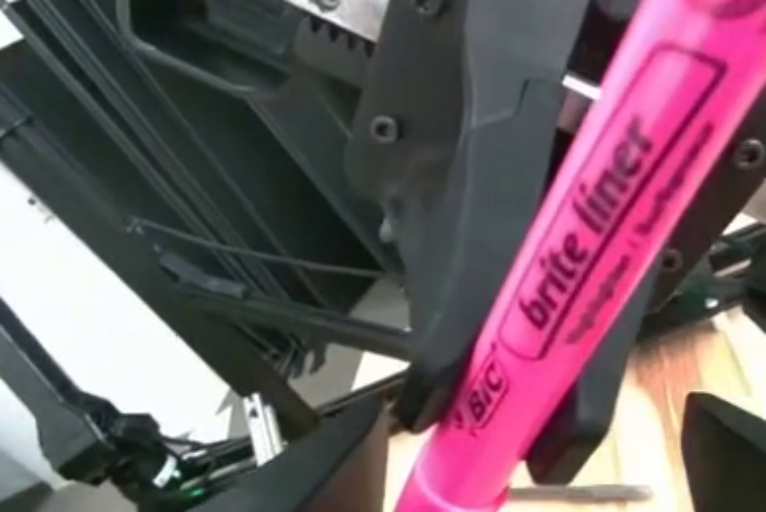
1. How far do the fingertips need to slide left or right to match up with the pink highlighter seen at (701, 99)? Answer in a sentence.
The horizontal offset in the image from the tool tip to the pink highlighter seen at (701, 99) is 1 centimetre right.
